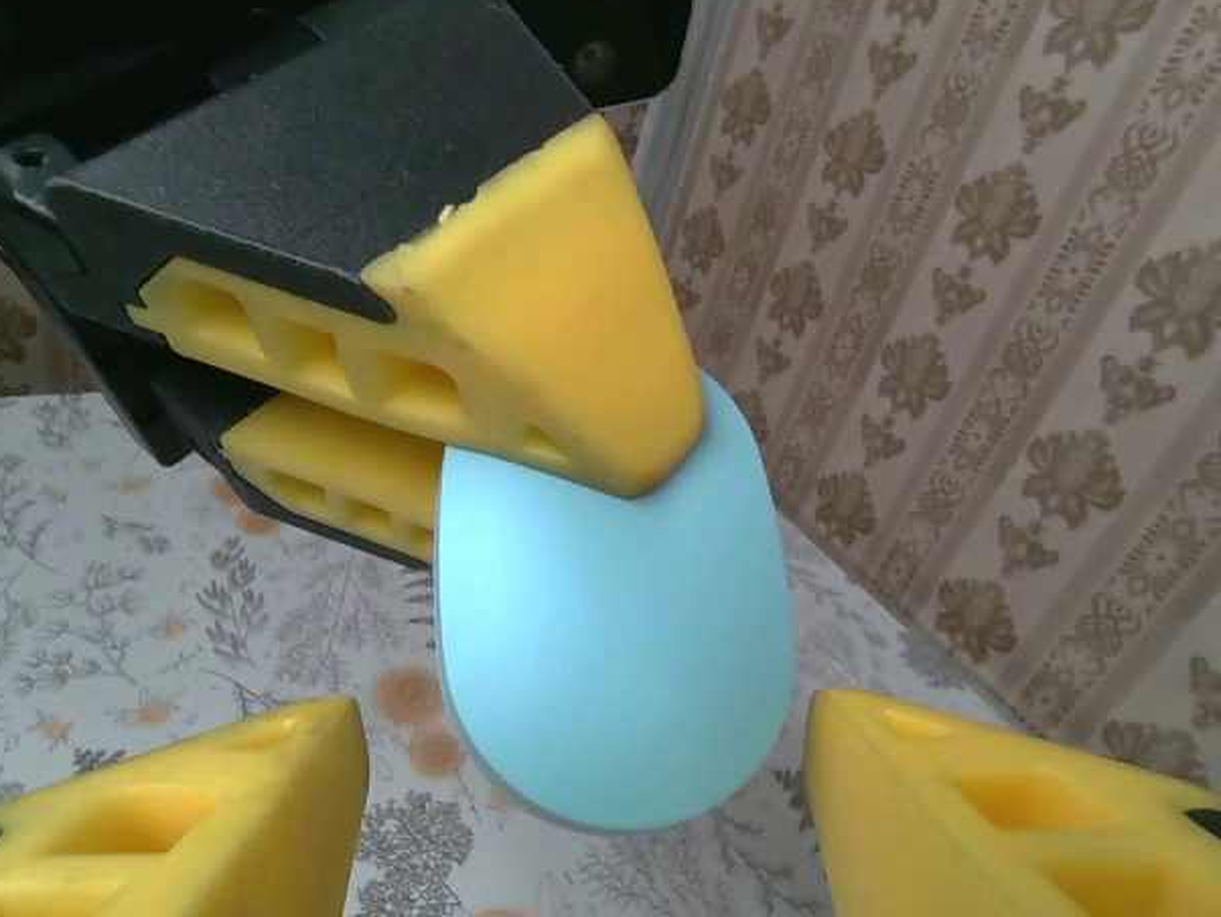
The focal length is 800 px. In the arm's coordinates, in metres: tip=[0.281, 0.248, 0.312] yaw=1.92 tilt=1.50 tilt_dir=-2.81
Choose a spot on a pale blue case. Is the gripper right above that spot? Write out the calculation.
Pale blue case: pixel (615, 631)
Where the gripper would land: (587, 731)
Offset right in the image ≈ -0.002 m
Offset up in the image ≈ -0.002 m
Image right, in the arm's axes = (cos(yaw), sin(yaw)) = (cos(1.92), sin(1.92)) = (-0.342, 0.940)
Image up, in the arm's axes = (-sin(yaw), cos(yaw)) = (-0.940, -0.342)
Move = offset right × image right + offset up × image up = -0.002 × (-0.342, 0.940) + (-0.002) × (-0.940, -0.342) = (0.003, -0.001) m
New position = tip + move = (0.281, 0.248) + (0.003, -0.001) = (0.284, 0.247) m
Distance to move = √(0.003² + (-0.001)²) = 0.003 m
Lined up (within 0.02 m)? 0.003 < 0.02, so yes
